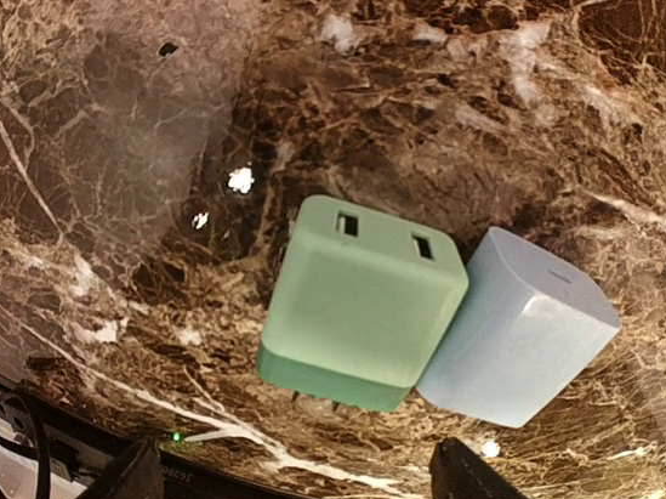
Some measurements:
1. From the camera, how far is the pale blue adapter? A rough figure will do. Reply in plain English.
That's 3 inches.
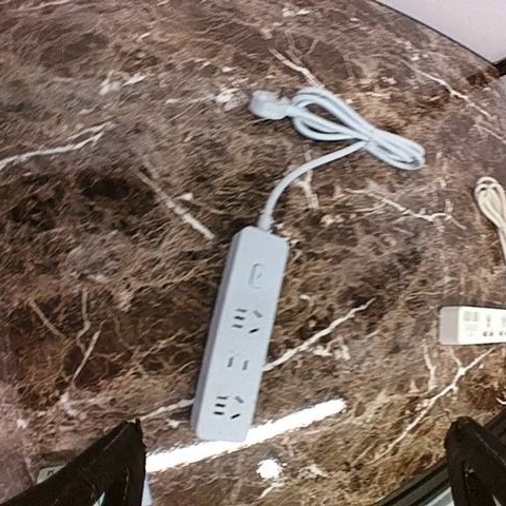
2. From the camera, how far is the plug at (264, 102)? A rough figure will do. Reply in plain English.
That's 13 inches.
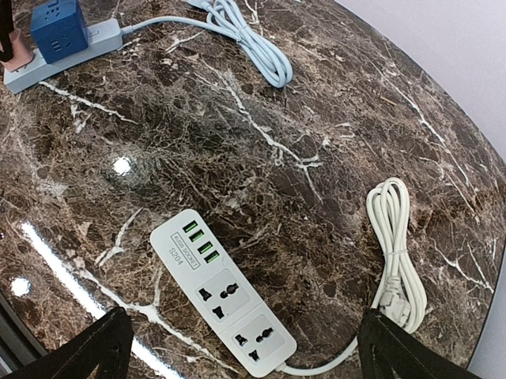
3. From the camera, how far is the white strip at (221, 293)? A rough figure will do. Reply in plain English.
That's 8 inches.
